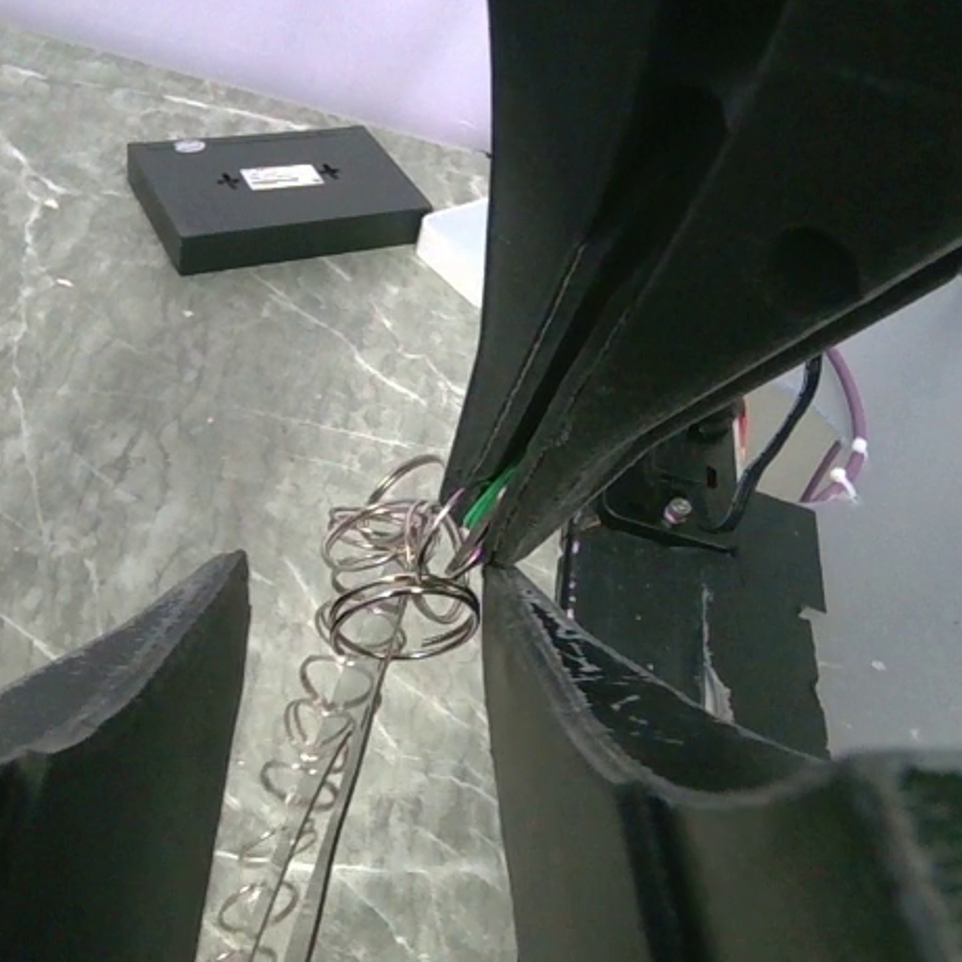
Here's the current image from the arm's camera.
Next: overall length of the black box.

16.4 cm.

